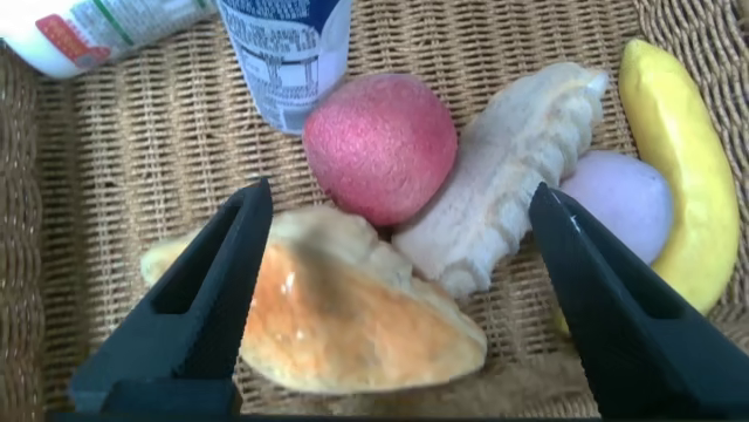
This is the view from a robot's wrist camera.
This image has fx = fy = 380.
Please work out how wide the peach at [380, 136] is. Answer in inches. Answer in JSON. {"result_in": 2.5}
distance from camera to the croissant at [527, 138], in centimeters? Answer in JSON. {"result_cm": 17.6}
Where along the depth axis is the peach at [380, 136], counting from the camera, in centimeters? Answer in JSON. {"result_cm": 15.5}
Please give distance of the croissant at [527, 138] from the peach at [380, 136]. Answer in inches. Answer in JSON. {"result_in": 2.8}
